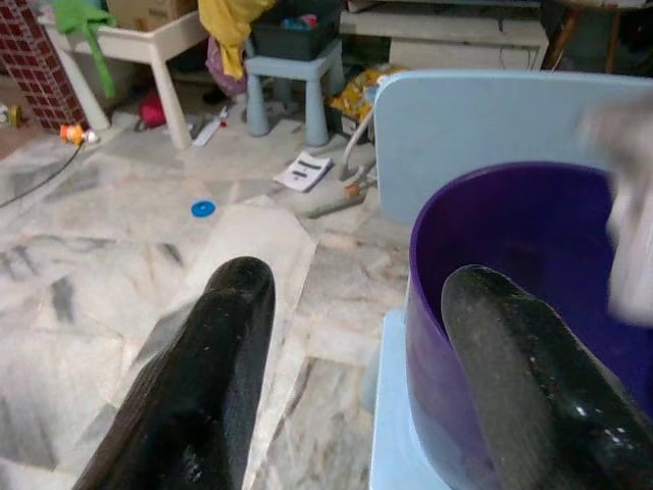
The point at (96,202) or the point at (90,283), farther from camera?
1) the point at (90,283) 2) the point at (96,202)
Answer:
2
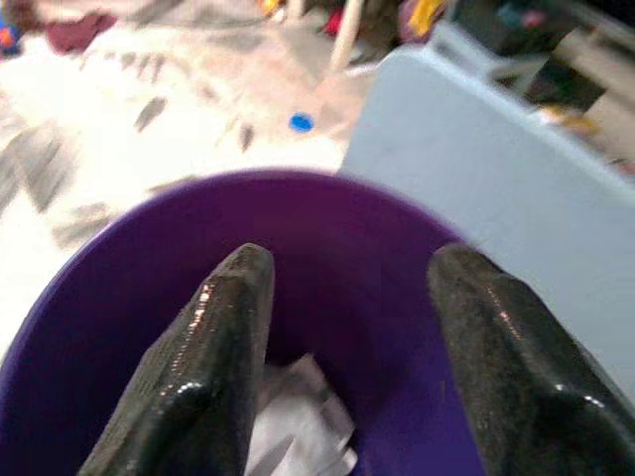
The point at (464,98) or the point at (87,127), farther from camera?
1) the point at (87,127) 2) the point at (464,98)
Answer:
1
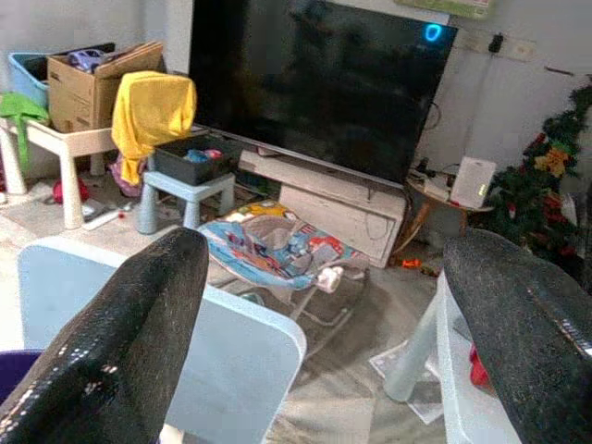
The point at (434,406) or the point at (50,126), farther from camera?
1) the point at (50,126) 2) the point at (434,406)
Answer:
1
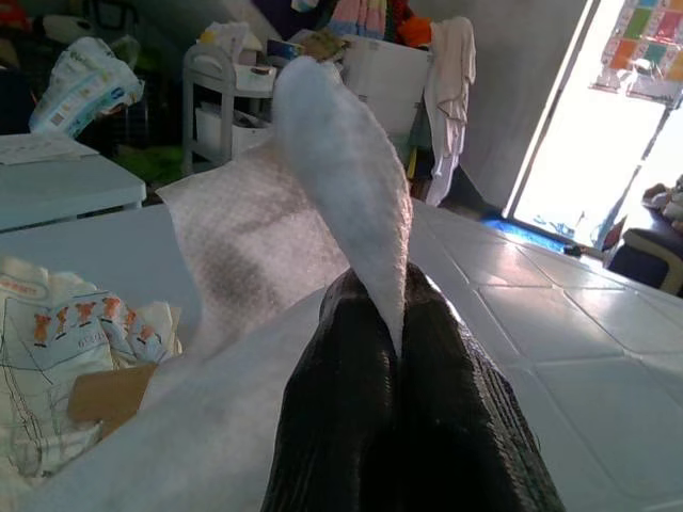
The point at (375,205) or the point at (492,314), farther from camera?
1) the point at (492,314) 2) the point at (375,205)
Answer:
1
